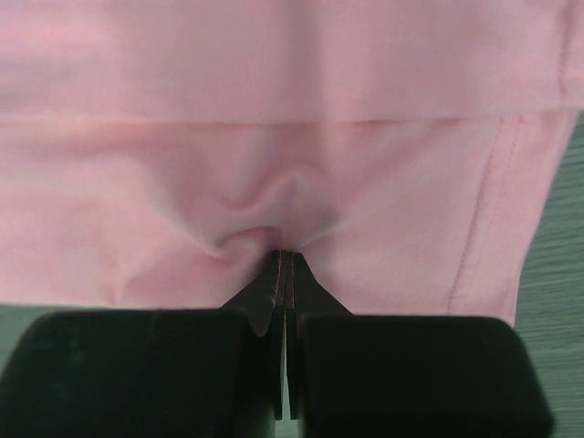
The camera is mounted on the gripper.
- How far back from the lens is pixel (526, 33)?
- roughly 10.9 centimeters
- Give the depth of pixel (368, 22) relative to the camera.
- roughly 11.2 centimeters
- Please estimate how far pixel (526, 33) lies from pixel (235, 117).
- roughly 9.6 centimeters
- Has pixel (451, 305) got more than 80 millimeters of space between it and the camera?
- yes
